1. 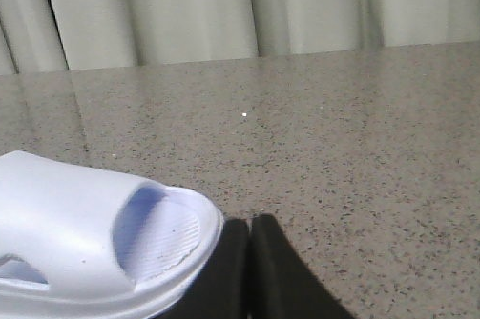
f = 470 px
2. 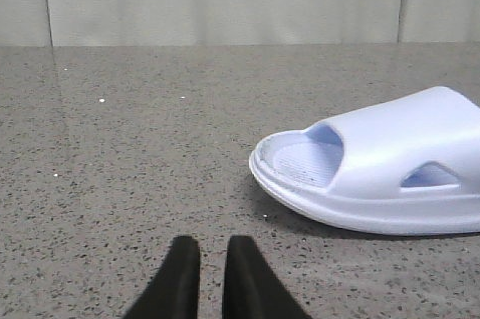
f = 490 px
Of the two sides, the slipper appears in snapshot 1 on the left.
